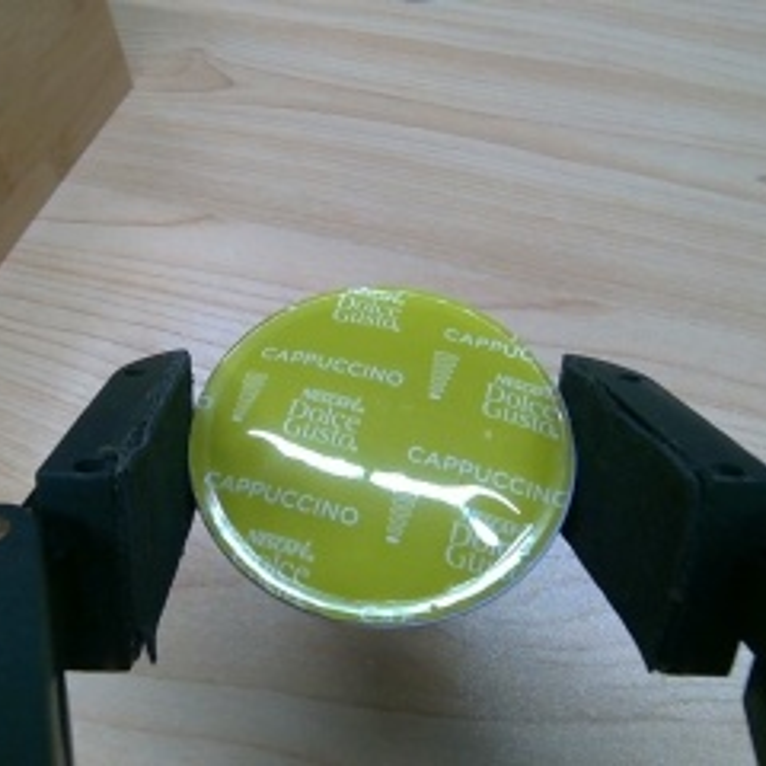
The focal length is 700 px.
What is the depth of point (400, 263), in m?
0.20
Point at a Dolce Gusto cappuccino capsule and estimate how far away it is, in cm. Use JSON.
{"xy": [381, 448], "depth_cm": 8.3}
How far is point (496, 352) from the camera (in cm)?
9.0
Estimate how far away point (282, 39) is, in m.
0.25
